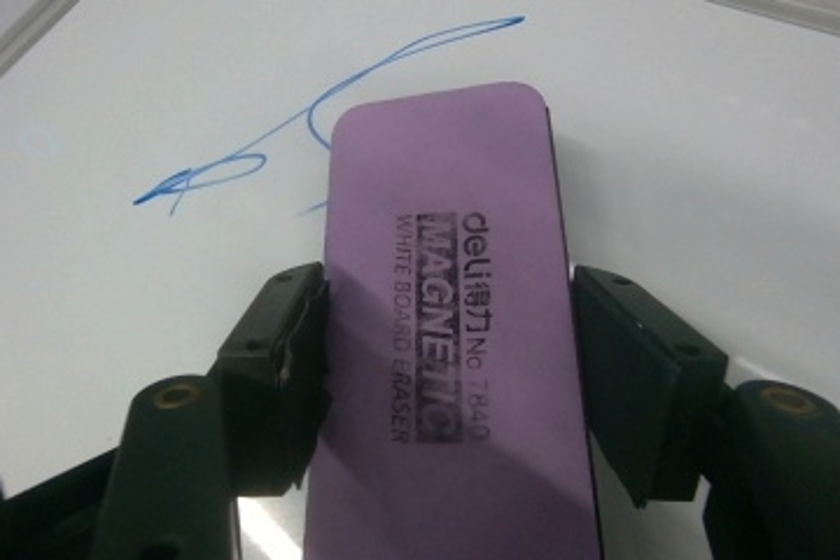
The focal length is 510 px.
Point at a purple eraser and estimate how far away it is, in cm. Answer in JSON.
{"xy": [449, 477], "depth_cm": 7.7}
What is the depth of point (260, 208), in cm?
15.3
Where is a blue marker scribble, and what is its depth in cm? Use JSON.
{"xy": [243, 157], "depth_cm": 16.2}
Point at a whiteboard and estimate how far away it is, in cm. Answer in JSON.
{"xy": [78, 292], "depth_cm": 15.7}
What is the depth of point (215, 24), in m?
0.189
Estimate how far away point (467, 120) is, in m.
0.098
